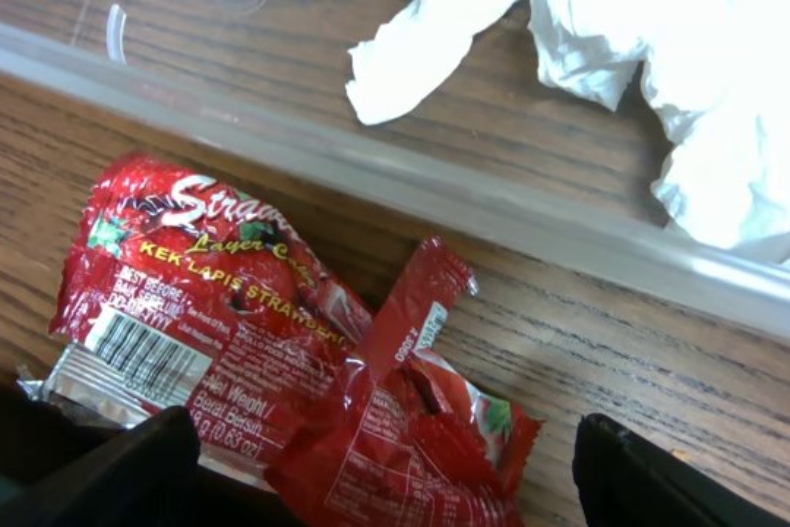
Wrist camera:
Need to align with the tissue seen at (738, 103): what's my horizontal and vertical correction?
A. right 8.2 centimetres and down 5.8 centimetres
B. left 8.2 centimetres and down 5.8 centimetres
C. right 8.2 centimetres and up 5.8 centimetres
D. left 8.2 centimetres and up 5.8 centimetres
C. right 8.2 centimetres and up 5.8 centimetres

State the lateral offset of the red snack wrapper seen at (256, 352) with respect to the gripper tips.
A. right 3.5 centimetres
B. left 3.5 centimetres
B. left 3.5 centimetres

how far forward along the approach axis is the tissue seen at (738, 103) relative to the finger tips
A. 6.5 centimetres
B. 2.0 centimetres
C. 4.4 centimetres
D. 2.9 centimetres
C. 4.4 centimetres

